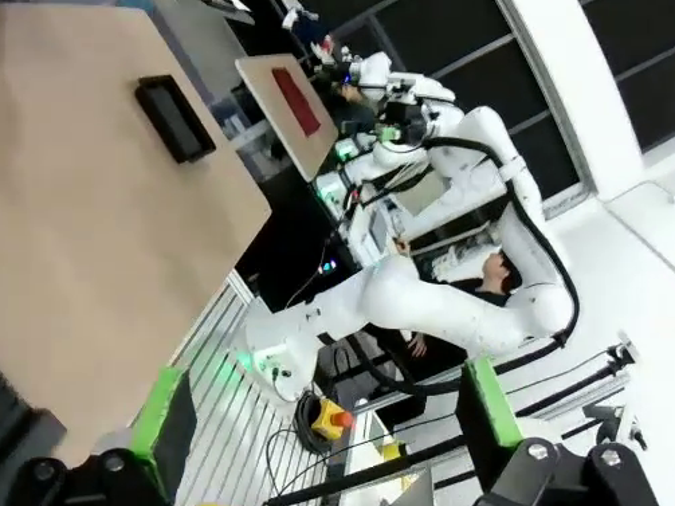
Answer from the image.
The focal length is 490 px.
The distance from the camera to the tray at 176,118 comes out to 89.4 centimetres.
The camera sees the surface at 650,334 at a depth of 273.9 centimetres.
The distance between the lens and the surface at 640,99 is 417.6 centimetres.
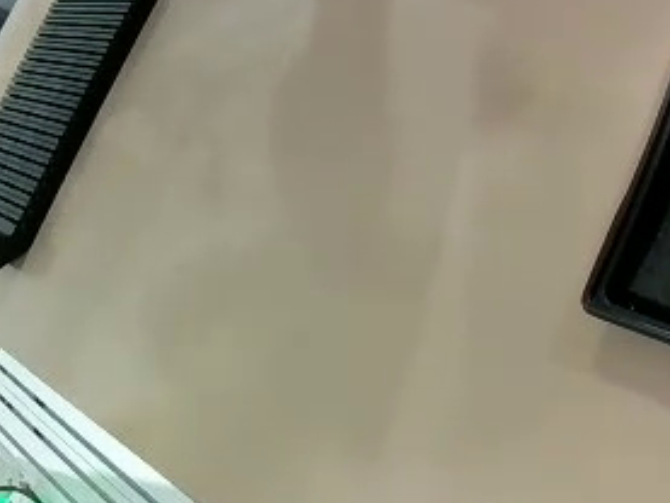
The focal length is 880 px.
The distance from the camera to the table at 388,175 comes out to 58.4 centimetres.
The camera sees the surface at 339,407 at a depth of 53.4 centimetres.
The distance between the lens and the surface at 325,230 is 59.7 centimetres.
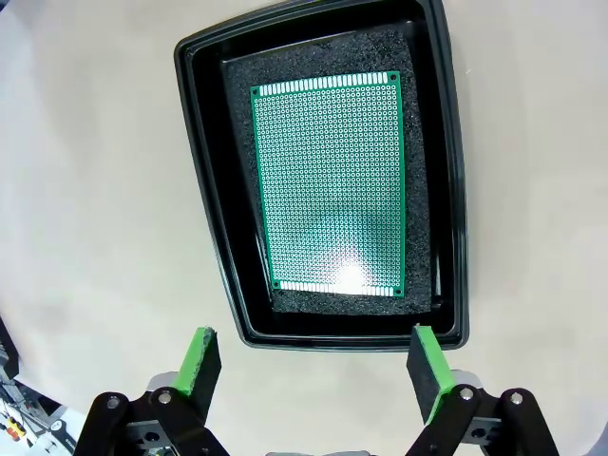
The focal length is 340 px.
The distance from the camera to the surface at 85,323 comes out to 31.9 centimetres.
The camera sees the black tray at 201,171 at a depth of 17.8 centimetres.
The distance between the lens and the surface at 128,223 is 24.6 centimetres.
